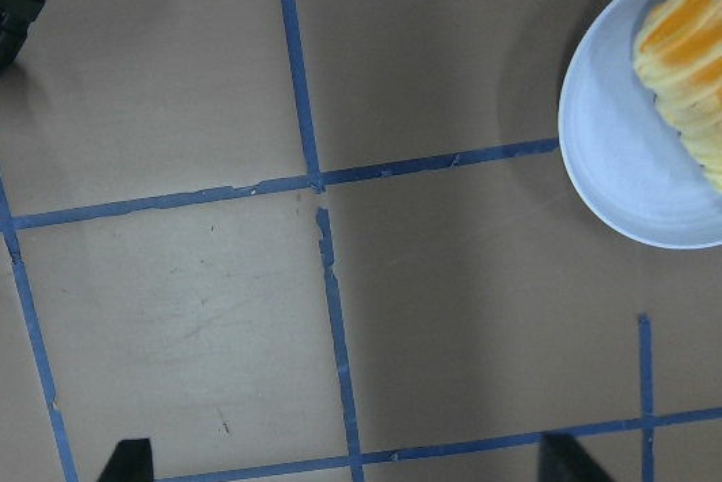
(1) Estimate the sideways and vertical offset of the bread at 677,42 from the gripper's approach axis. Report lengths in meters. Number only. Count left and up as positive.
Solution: [-0.236, 0.148]
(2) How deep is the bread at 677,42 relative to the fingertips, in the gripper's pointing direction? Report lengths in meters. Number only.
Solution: 0.258
